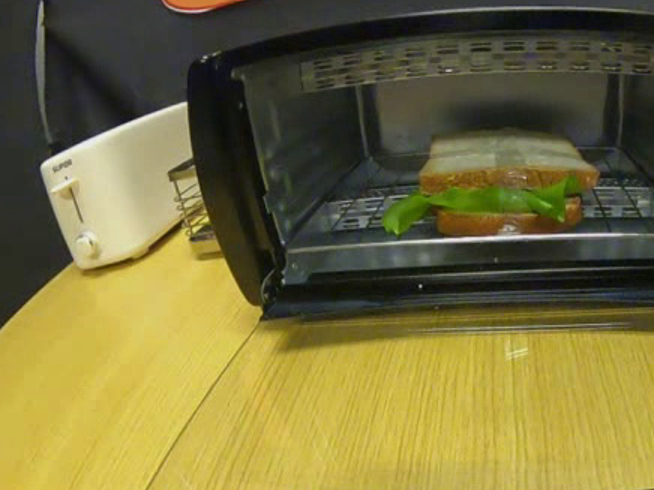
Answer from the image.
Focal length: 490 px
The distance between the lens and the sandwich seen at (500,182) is 238 mm.
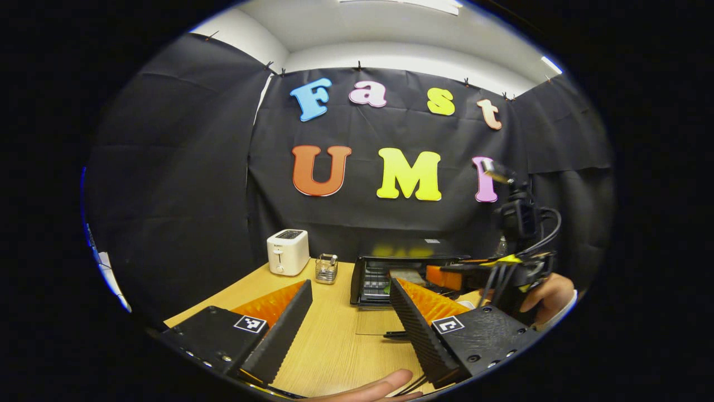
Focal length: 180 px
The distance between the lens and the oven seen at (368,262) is 403 mm.
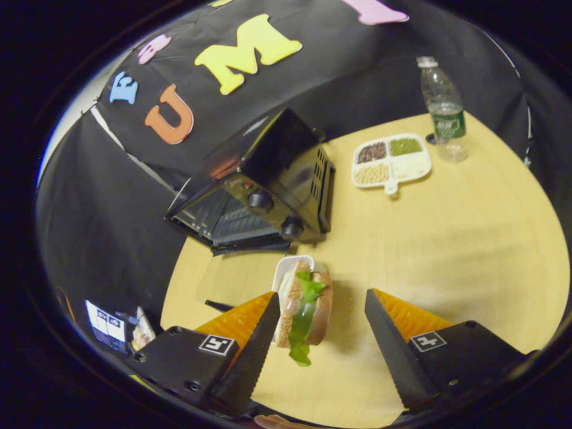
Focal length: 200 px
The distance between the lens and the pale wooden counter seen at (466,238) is 167 mm.
